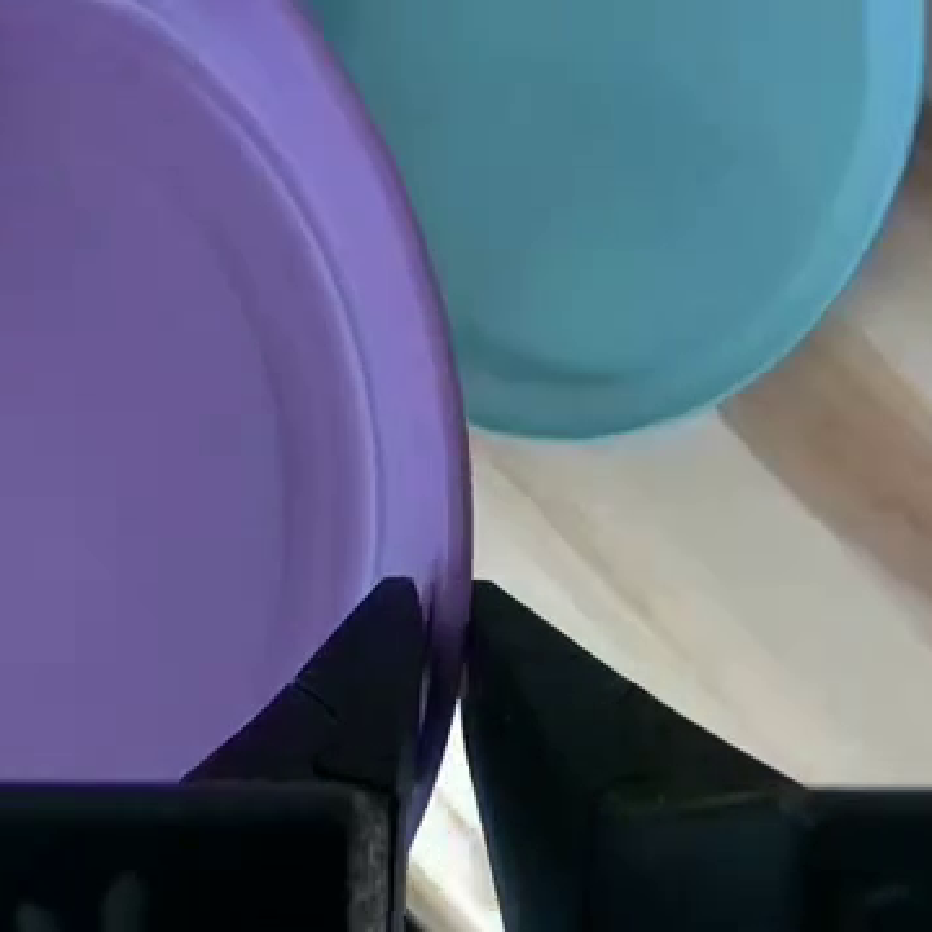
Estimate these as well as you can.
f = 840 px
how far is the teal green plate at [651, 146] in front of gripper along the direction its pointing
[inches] 5.6
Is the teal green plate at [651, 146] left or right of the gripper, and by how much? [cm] 6.4 to the right
